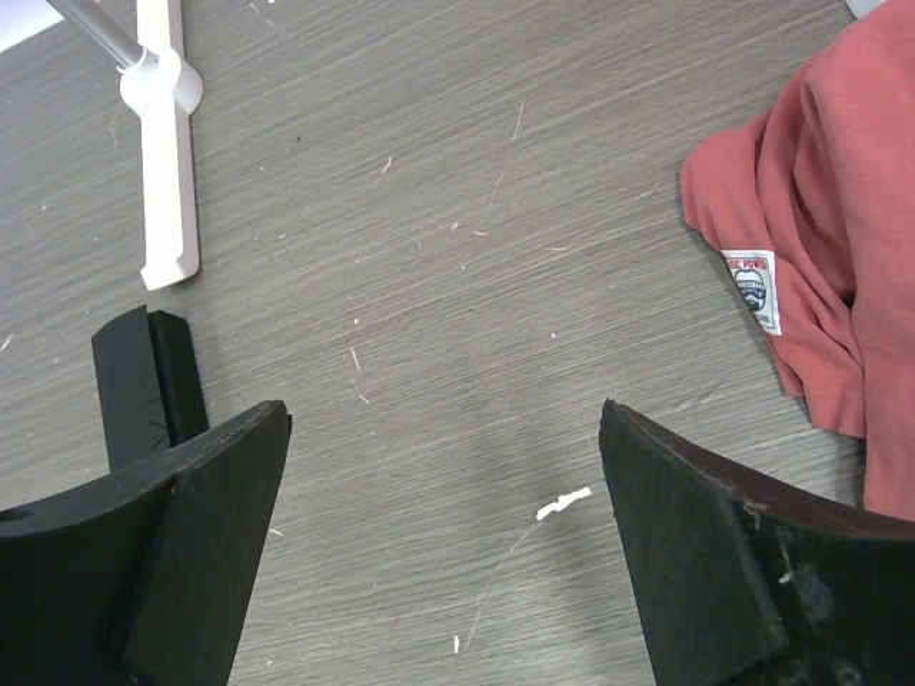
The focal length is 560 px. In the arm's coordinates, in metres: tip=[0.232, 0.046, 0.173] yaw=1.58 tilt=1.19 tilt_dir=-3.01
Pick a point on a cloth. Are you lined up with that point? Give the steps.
Cloth: at (802, 193)
Spot straight below the gripper: (535, 470)
Offset right in the image: about 0.140 m
Offset up in the image: about 0.126 m
Image right, in the arm's axes = (cos(yaw), sin(yaw)) = (cos(1.58), sin(1.58)) = (-0.009, 1.000)
Image up, in the arm's axes = (-sin(yaw), cos(yaw)) = (-1.000, -0.009)
Move = offset right * image right + offset up * image up = 0.140 * (-0.009, 1.000) + 0.126 * (-1.000, -0.009) = (-0.127, 0.139) m
New position = tip + move = (0.232, 0.046) + (-0.127, 0.139) = (0.105, 0.185) m
Length of the move = sqrt((-0.127)^2 + 0.139^2) = 0.188 m
Lined up (within 0.02 m)? 0.188 >= 0.02, so no
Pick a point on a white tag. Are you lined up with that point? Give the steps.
White tag: at (751, 267)
Spot straight below the gripper: (535, 470)
Offset right in the image: about 0.114 m
Offset up in the image: about 0.092 m
Image right, in the arm's axes = (cos(yaw), sin(yaw)) = (cos(1.58), sin(1.58)) = (-0.009, 1.000)
Image up, in the arm's axes = (-sin(yaw), cos(yaw)) = (-1.000, -0.009)
Move = offset right * image right + offset up * image up = 0.114 * (-0.009, 1.000) + 0.092 * (-1.000, -0.009) = (-0.093, 0.113) m
New position = tip + move = (0.232, 0.046) + (-0.093, 0.113) = (0.139, 0.159) m
Length of the move = sqrt((-0.093)^2 + 0.113^2) = 0.146 m
Lined up (within 0.02 m)? 0.146 >= 0.02, so no
